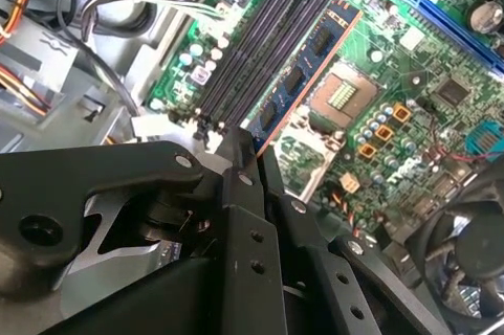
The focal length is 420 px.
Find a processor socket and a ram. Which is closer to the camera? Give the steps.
Processor socket: at (341, 90), depth ≈ 30.0 cm
Ram: at (306, 59), depth ≈ 15.7 cm
Comparison: 15.7 < 30.0
Closer to the camera: ram
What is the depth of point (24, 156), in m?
0.082
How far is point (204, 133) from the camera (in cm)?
30.7
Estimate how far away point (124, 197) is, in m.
0.093
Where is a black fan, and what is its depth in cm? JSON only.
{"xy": [492, 252], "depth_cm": 24.6}
